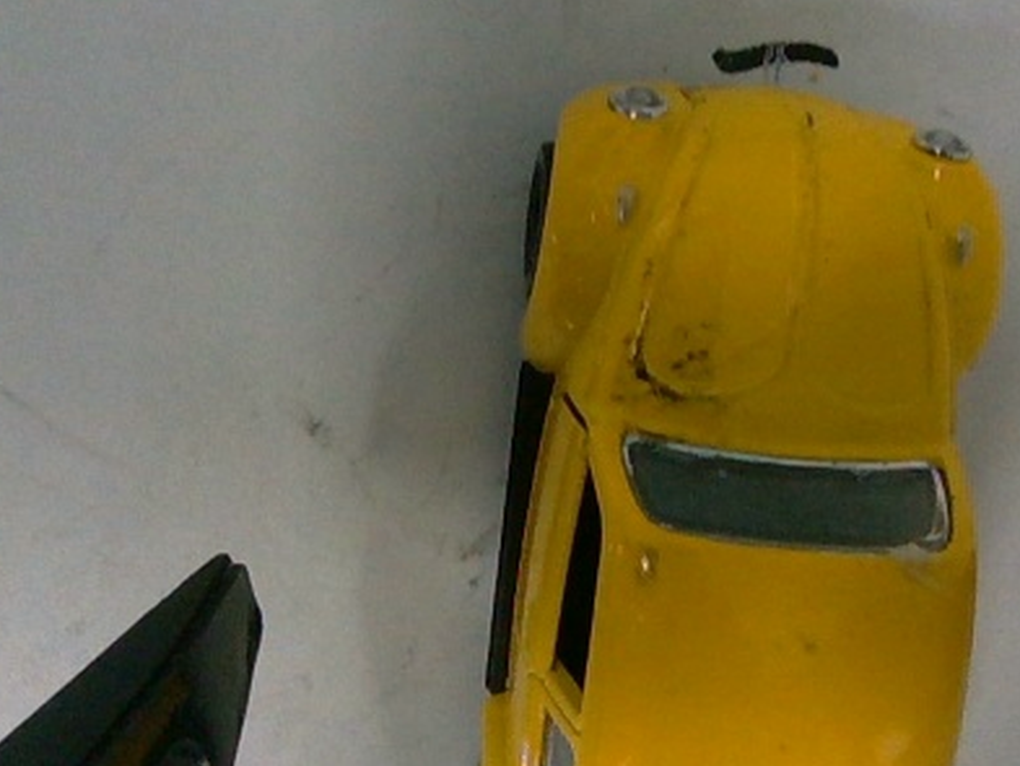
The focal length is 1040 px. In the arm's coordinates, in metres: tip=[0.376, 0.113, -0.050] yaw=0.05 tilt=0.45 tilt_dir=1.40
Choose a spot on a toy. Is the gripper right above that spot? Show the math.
Toy: pixel (730, 663)
Spot straight below the gripper: (624, 563)
Error right in the picture ≈ 0.005 m
Error up in the picture ≈ -0.001 m
Picture right, in the arm's axes = (cos(yaw), sin(yaw)) = (cos(0.05), sin(0.05)) = (0.999, 0.050)
Picture up, in the arm's axes = (-sin(yaw), cos(yaw)) = (-0.050, 0.999)
Move = error right * picture right + error up * picture up = 0.005 * (0.999, 0.050) + (-0.001) * (-0.050, 0.999) = (0.005, -0.001) m
New position = tip + move = (0.376, 0.113) + (0.005, -0.001) = (0.381, 0.112) m
Distance to move = sqrt(0.005^2 + (-0.001)^2) = 0.005 m
Lined up (within 0.02 m)? 0.005 < 0.02, so yes
